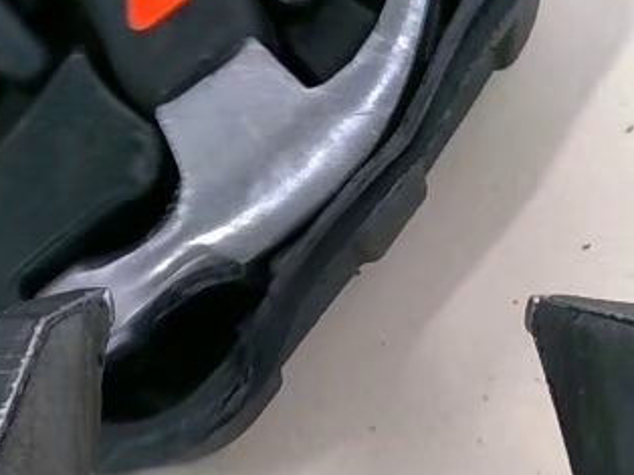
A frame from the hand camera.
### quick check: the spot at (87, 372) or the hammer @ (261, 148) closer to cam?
That would be the spot at (87, 372).

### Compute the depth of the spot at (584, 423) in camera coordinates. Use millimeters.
That's 94mm.

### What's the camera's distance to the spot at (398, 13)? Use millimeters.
Somewhere near 137mm.

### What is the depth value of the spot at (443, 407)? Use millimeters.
Roughly 142mm.

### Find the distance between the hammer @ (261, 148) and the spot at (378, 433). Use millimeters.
My estimate is 54mm.

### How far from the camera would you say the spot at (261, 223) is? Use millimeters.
About 134mm.

